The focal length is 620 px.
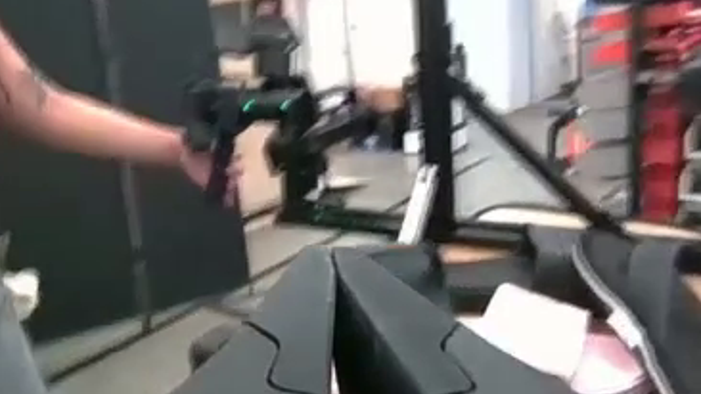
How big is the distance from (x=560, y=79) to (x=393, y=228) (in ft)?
15.128

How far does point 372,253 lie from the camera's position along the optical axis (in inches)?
23.74

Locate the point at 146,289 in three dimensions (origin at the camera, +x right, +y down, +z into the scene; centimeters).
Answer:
(-90.2, 41.0, 265.5)

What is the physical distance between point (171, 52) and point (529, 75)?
342.6cm

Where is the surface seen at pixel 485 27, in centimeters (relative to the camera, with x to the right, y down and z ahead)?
(108.3, -138.9, 516.8)

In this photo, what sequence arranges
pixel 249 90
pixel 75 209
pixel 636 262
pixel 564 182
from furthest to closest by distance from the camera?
pixel 75 209 > pixel 249 90 > pixel 564 182 > pixel 636 262

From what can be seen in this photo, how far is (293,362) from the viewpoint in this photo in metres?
0.065

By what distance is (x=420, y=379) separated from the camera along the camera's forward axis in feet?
0.210

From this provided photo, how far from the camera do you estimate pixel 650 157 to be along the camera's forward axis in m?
2.577

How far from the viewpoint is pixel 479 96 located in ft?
2.624

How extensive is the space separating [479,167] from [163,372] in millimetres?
2391

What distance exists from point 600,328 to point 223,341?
1.030 feet

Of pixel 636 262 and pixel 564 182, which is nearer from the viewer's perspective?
pixel 636 262

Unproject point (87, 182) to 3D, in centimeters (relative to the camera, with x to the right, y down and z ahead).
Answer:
(-106.3, -5.6, 238.0)

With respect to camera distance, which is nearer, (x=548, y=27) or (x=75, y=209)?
(x=75, y=209)

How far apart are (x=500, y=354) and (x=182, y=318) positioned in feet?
9.542

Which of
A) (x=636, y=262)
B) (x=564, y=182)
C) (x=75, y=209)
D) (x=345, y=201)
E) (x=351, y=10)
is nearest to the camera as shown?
(x=636, y=262)

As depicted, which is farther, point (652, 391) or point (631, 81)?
point (631, 81)

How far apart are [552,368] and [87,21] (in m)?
2.294

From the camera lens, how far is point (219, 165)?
2.993 feet

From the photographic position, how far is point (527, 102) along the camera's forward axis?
17.013ft

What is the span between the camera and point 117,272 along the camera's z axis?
2546 millimetres

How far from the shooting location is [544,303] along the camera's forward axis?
548mm
